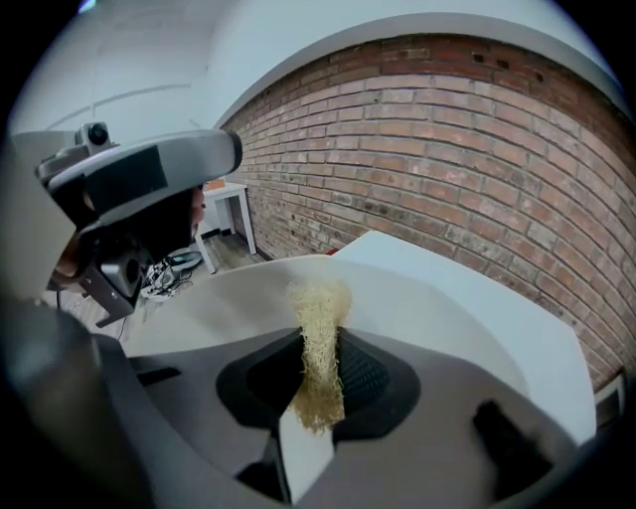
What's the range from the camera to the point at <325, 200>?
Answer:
29.1 in.
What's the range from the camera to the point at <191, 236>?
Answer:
3.9 in.
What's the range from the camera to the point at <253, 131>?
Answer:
36.7 in.
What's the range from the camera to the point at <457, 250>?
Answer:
16.0 in.
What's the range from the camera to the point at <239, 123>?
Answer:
40.6 in.
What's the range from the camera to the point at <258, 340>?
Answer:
3.1 in.
